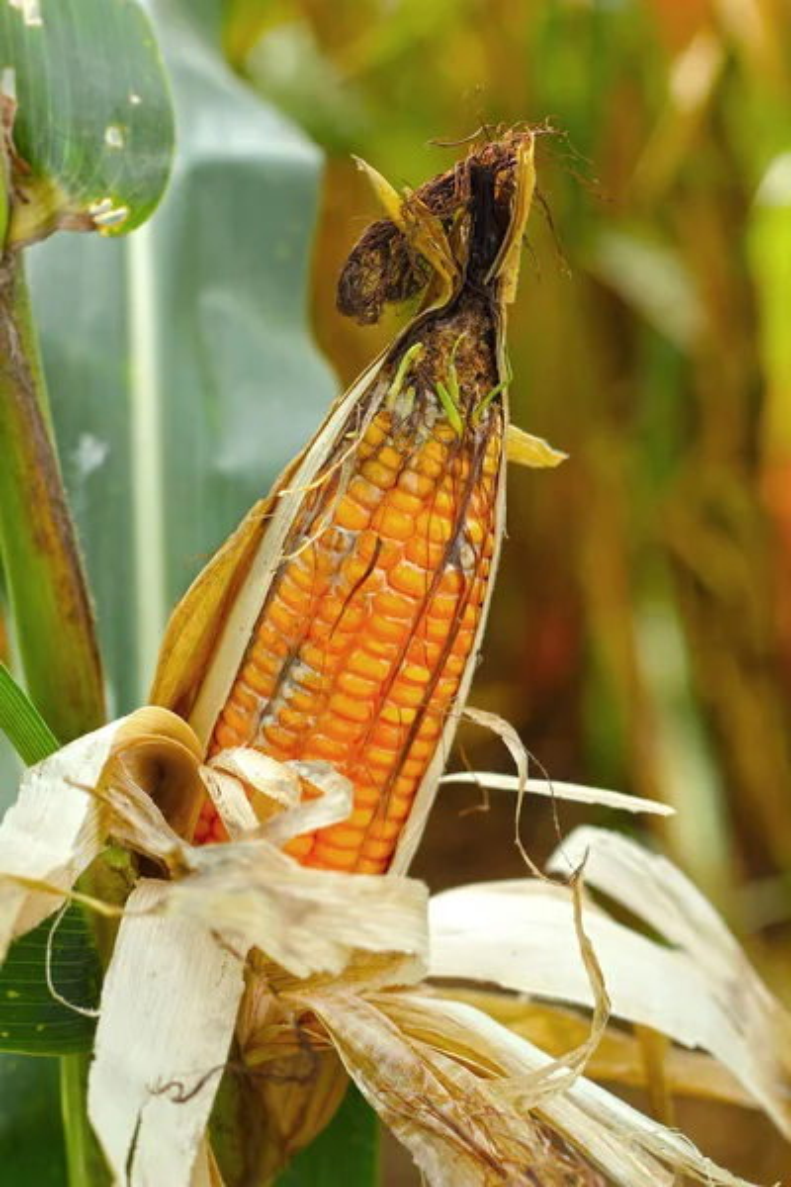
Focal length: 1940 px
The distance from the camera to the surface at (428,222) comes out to forty-two centimetres.
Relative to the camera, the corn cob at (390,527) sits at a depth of forty-two centimetres.
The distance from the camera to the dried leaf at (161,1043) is thirty-nine centimetres.
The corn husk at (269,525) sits forty-four centimetres from the camera.
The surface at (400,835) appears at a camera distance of forty-five centimetres.
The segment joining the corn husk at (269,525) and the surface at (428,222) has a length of eight centimetres.
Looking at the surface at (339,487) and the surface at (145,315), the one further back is the surface at (145,315).
